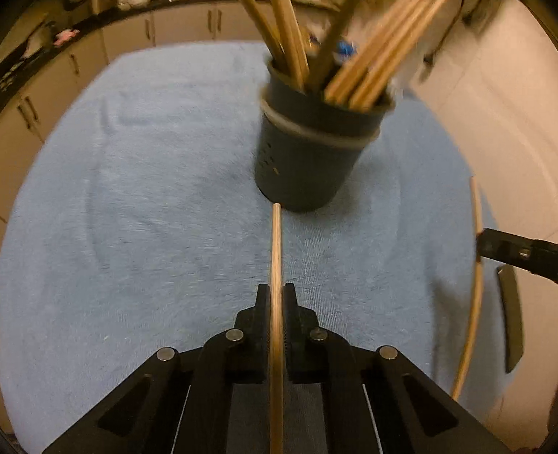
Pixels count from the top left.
the holder at (307, 154) depth (from camera) ... 0.124 meters
nearest to cam (pixel (215, 326)|pixel (358, 194)) ... pixel (215, 326)
nearest pick (pixel (451, 163), pixel (109, 216)) ... pixel (109, 216)
foreground pick, pixel (311, 353) vs pixel (131, 111) ... pixel (311, 353)
